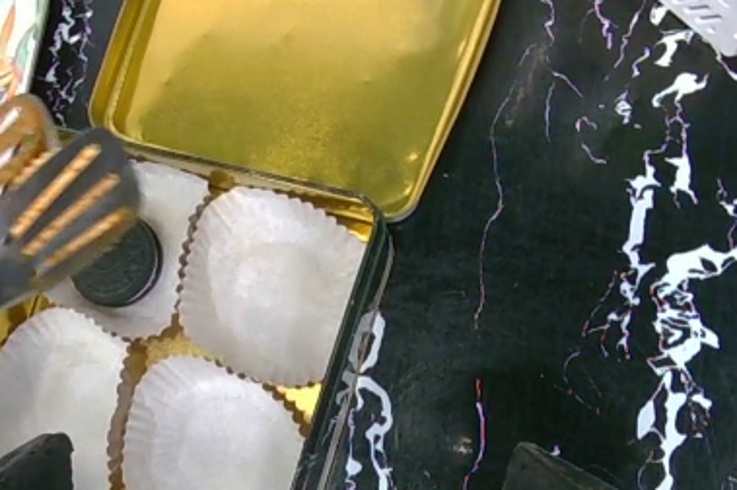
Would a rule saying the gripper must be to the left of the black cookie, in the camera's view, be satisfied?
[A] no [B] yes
A
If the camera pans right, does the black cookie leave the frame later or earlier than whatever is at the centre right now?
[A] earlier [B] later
A
